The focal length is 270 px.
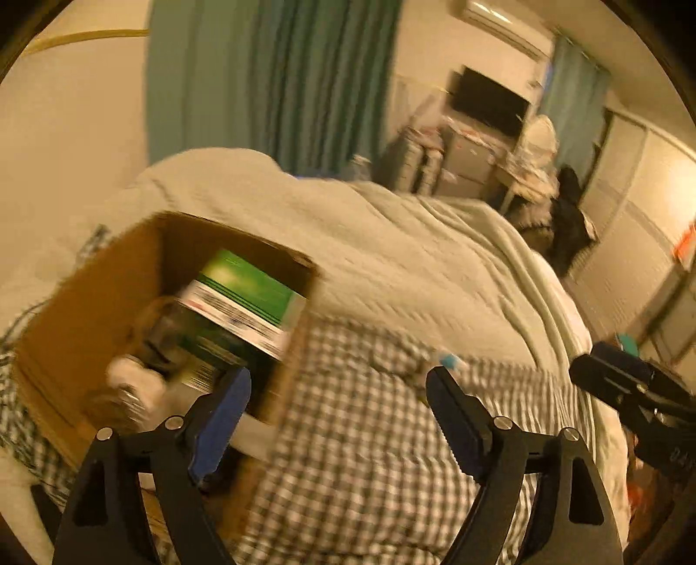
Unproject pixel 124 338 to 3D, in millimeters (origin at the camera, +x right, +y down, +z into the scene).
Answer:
(-267, 54, 253)

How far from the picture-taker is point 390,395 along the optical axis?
1.073 ft

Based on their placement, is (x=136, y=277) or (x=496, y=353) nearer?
(x=136, y=277)

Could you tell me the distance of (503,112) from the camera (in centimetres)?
160.4

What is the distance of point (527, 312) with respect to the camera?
469 mm

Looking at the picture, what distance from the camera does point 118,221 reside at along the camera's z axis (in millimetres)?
354

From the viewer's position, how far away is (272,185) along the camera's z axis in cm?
59.5

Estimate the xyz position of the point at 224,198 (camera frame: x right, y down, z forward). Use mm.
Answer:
(-247, -209, 516)

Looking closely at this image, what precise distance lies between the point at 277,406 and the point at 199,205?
1.571 feet

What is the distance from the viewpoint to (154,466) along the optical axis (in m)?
0.050

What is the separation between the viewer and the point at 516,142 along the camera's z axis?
1.765m

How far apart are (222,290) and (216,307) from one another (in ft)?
0.056

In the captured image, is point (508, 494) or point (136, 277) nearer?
point (508, 494)

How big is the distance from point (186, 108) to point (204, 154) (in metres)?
0.464

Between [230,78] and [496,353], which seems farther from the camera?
[230,78]

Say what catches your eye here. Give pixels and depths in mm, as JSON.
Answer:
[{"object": "checked sheet", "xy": [370, 435], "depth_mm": 292}, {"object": "cardboard box", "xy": [109, 296], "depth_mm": 214}]

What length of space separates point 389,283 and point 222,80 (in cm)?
126.8

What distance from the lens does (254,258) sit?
280 millimetres
